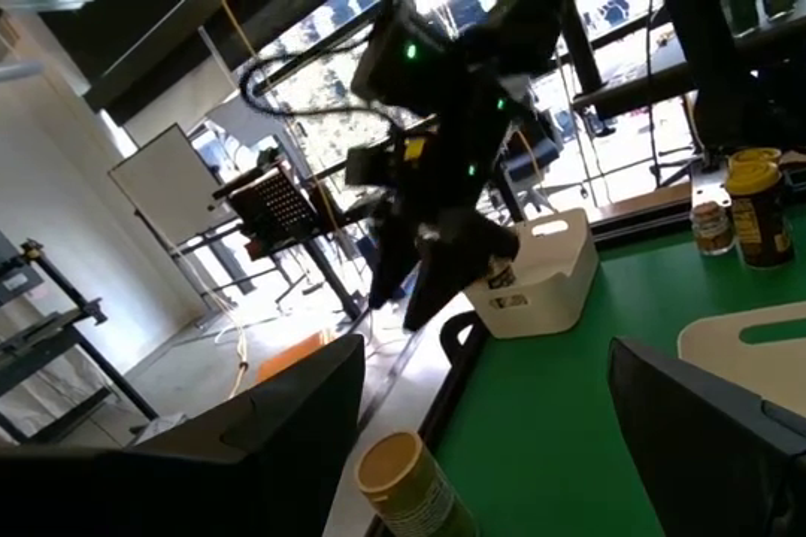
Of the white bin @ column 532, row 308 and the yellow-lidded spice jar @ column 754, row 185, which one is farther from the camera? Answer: The white bin.
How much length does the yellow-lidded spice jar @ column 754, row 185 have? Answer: 11.3 cm.
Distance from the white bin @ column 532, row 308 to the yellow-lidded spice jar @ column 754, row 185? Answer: 26.8 cm.
